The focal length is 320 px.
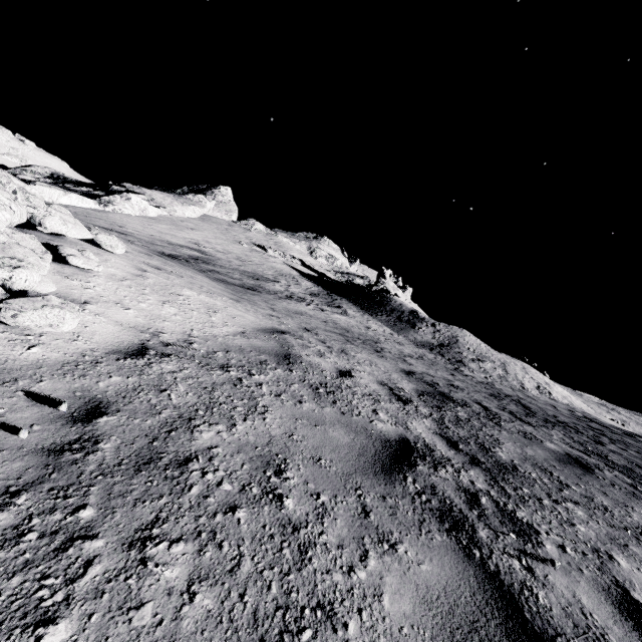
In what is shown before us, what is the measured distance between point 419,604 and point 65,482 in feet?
6.67

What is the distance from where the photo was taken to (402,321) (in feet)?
89.1

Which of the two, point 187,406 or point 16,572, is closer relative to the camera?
point 16,572

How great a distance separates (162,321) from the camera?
4566mm

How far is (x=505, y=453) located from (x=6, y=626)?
5206 mm

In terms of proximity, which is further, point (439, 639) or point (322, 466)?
point (322, 466)

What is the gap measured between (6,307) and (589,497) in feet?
21.6

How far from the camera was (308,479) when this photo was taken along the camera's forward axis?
8.00ft

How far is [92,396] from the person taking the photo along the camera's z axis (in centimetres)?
255

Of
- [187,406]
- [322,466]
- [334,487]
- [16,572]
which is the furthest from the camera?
[187,406]

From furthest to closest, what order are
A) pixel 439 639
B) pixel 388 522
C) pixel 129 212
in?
pixel 129 212
pixel 388 522
pixel 439 639

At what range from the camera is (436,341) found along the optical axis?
964 inches

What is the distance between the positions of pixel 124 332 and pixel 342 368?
141 inches

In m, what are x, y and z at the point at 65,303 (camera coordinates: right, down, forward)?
(-2.61, -0.18, 3.29)

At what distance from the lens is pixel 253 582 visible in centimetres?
156

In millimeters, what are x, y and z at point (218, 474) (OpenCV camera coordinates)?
(-697, 1044, 2176)

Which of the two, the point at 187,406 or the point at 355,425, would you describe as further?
the point at 355,425

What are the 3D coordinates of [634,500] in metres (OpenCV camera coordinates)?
(4.30, 2.46, 4.41)

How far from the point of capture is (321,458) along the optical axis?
277cm

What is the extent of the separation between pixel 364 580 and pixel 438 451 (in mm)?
2393

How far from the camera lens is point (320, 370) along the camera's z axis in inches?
205

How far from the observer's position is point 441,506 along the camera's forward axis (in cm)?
269

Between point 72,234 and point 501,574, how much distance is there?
6.39 metres
